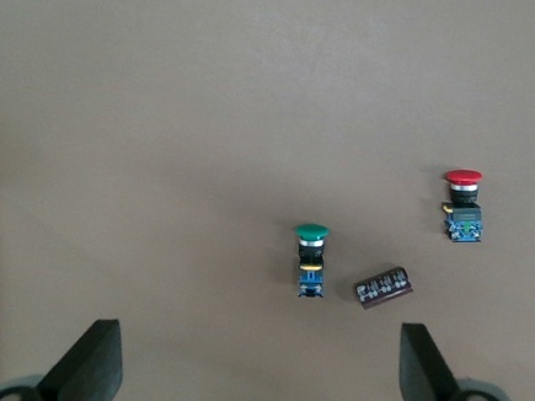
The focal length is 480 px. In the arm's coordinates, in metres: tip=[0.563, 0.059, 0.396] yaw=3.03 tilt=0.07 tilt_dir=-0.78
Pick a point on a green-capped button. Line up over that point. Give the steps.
Green-capped button: at (311, 233)
Going straight down, the gripper lands at: (302, 186)
Error right in the image ≈ 0.011 m
Error up in the image ≈ -0.050 m
Image right, in the arm's axes = (cos(yaw), sin(yaw)) = (cos(3.03), sin(3.03)) = (-0.994, 0.111)
Image up, in the arm's axes = (-sin(yaw), cos(yaw)) = (-0.111, -0.994)
Move = error right × image right + error up × image up = 0.011 × (-0.994, 0.111) + (-0.050) × (-0.111, -0.994) = (-0.005, 0.051) m
New position = tip + move = (0.563, 0.059) + (-0.005, 0.051) = (0.558, 0.110) m
Distance to move = √((-0.005)² + 0.051²) = 0.051 m
Lined up already (within 0.02 m)? 0.051 ≥ 0.02, so no
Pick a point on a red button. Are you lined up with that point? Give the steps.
Red button: at (459, 177)
Going straight down, the gripper lands at: (302, 186)
Error right in the image ≈ 0.177 m
Error up in the image ≈ 0.012 m
Image right, in the arm's axes = (cos(yaw), sin(yaw)) = (cos(3.03), sin(3.03)) = (-0.994, 0.111)
Image up, in the arm's axes = (-sin(yaw), cos(yaw)) = (-0.111, -0.994)
Move = error right × image right + error up × image up = 0.177 × (-0.994, 0.111) + 0.012 × (-0.111, -0.994) = (-0.177, 0.008) m
New position = tip + move = (0.563, 0.059) + (-0.177, 0.008) = (0.386, 0.067) m
Distance to move = √((-0.177)² + 0.008²) = 0.177 m
Lined up (within 0.02 m)? 0.177 ≥ 0.02, so no
